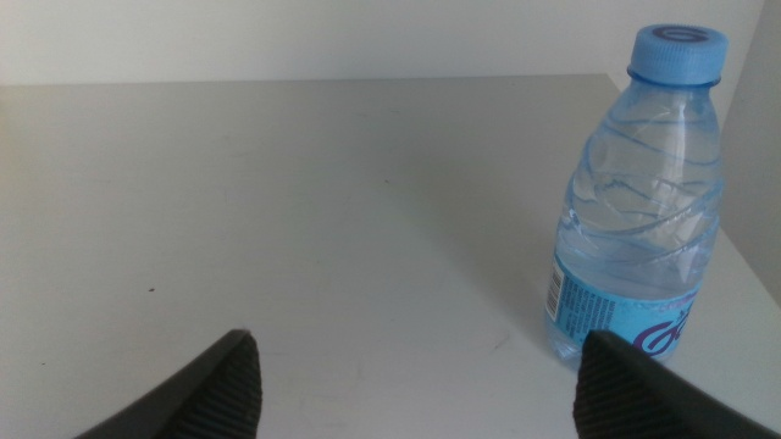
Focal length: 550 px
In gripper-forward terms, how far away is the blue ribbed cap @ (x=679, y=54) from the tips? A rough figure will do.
10 cm

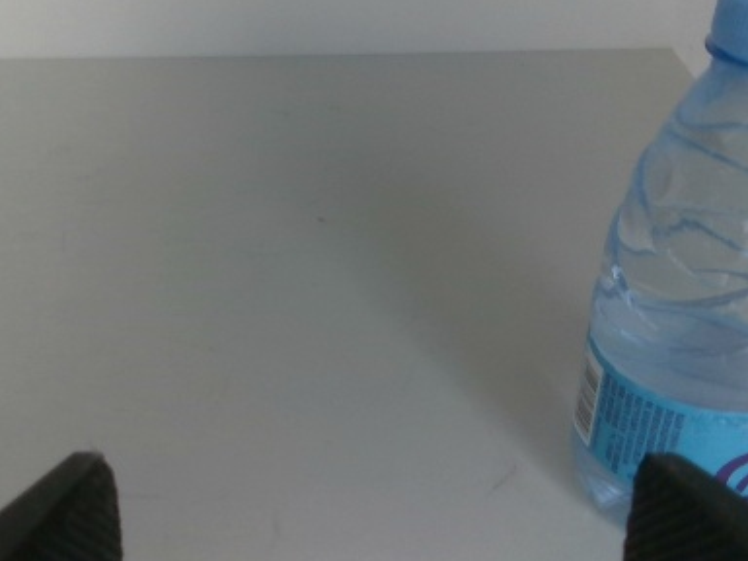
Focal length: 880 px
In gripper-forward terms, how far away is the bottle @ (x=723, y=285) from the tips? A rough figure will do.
11 cm

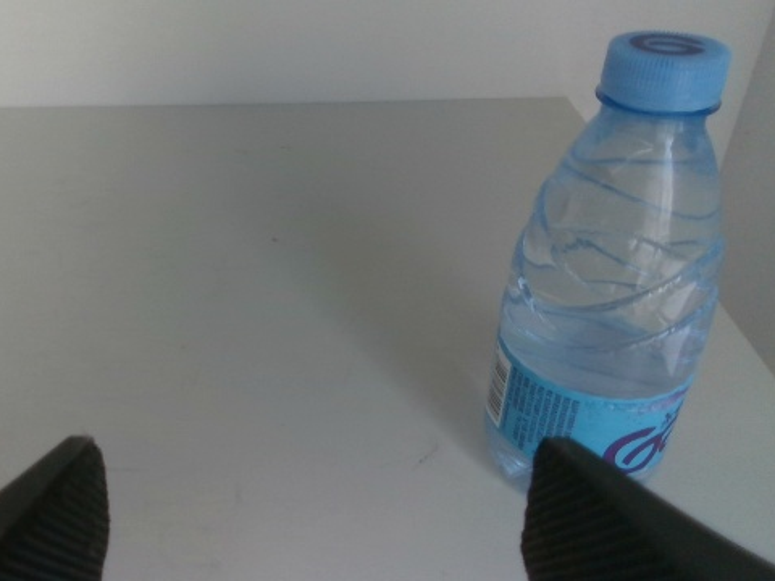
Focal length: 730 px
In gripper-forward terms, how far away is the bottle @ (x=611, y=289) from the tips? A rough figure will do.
10 cm

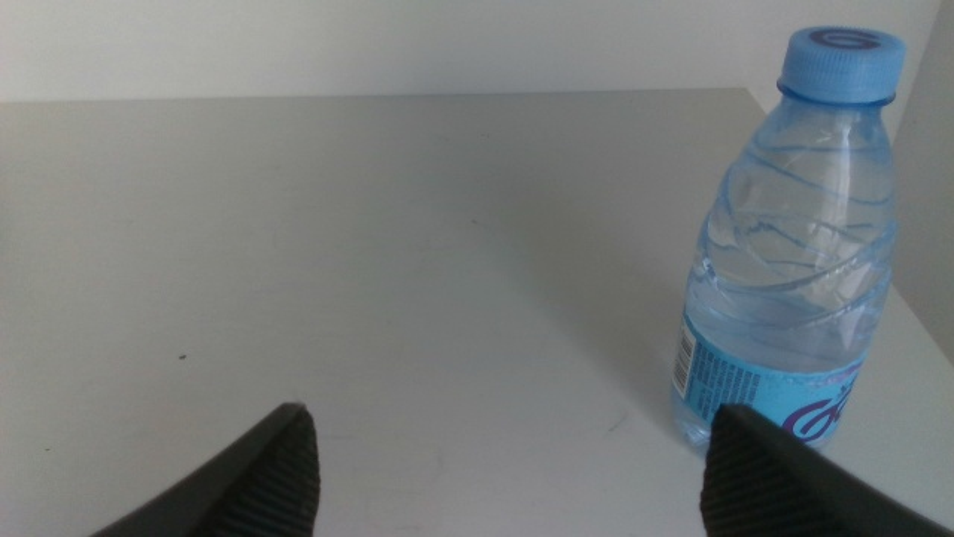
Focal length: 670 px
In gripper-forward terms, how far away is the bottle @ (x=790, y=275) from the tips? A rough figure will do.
10 cm

